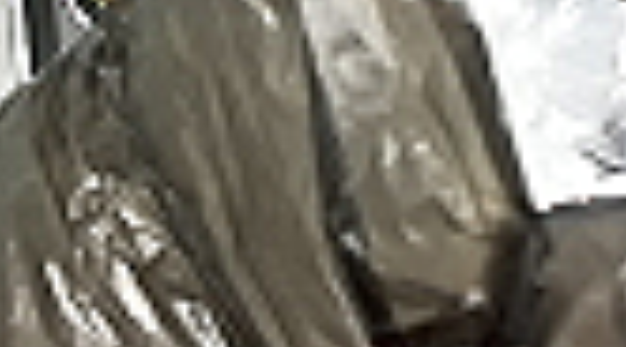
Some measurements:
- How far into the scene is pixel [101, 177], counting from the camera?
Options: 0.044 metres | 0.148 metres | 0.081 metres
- 0.148 metres
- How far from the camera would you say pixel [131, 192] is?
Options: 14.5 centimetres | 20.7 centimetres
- 14.5 centimetres
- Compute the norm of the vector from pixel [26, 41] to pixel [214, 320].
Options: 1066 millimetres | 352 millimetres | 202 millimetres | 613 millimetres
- 352 millimetres
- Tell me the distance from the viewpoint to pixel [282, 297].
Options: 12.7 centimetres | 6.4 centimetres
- 12.7 centimetres
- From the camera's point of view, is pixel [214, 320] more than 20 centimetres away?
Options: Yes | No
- No
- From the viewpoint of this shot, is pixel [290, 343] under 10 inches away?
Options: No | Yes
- Yes
